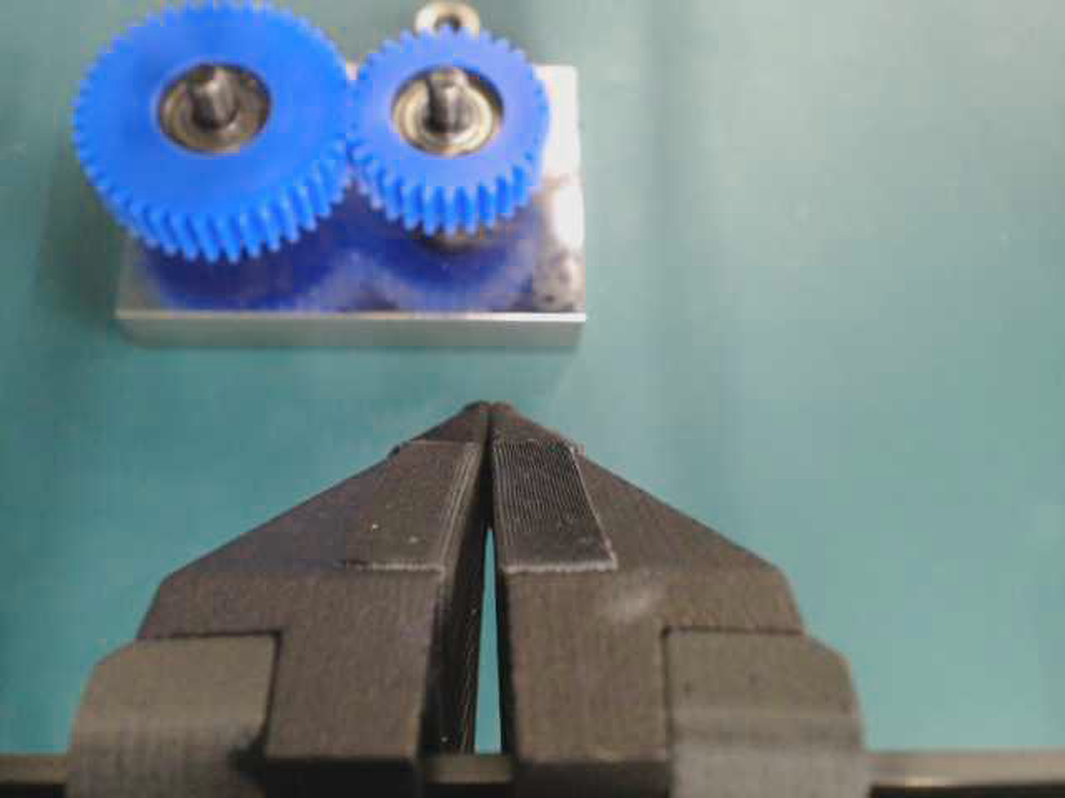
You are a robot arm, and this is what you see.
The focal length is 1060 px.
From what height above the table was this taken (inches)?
12.7 inches
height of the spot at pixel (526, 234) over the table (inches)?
0.8 inches
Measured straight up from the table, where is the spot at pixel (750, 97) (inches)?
0.0 inches
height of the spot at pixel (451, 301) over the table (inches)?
0.8 inches
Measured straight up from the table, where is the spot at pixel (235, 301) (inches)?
0.8 inches
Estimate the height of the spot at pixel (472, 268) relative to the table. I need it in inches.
0.8 inches
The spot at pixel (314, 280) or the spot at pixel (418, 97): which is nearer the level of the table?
the spot at pixel (314, 280)
